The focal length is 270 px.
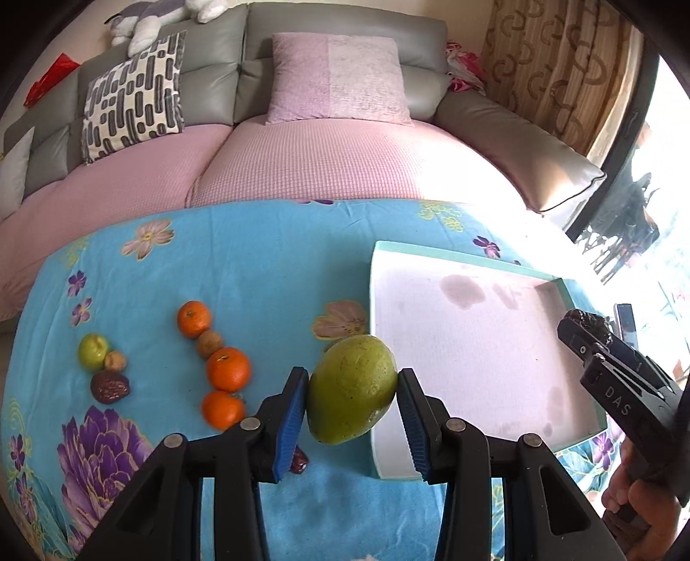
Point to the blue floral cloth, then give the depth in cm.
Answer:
[268, 276], 27.6 cm

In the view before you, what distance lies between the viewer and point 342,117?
22.80 inches

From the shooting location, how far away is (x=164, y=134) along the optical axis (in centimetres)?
50.3

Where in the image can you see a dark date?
(109, 387)

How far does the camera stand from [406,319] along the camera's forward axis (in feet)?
0.864

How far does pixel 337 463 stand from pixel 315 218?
11.26 inches

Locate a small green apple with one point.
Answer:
(93,348)

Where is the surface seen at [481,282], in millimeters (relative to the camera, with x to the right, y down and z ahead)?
(169, -27, 307)

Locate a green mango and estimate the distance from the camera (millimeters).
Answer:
[352,395], 100 millimeters

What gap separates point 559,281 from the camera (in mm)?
303

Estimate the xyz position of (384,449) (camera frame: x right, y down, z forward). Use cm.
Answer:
(2.8, 11.7, 19.0)

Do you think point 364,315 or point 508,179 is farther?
point 508,179

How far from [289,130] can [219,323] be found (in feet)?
1.673

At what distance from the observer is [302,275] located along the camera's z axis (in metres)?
0.282

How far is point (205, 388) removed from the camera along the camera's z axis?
20.0cm

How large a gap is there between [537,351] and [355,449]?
0.793 ft

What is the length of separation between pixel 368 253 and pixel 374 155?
27.5 centimetres

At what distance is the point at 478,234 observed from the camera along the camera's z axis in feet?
1.211

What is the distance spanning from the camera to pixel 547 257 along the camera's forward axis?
0.372m

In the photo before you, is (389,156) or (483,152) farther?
(483,152)

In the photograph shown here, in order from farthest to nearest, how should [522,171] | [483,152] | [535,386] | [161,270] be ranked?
[483,152] > [522,171] > [161,270] > [535,386]
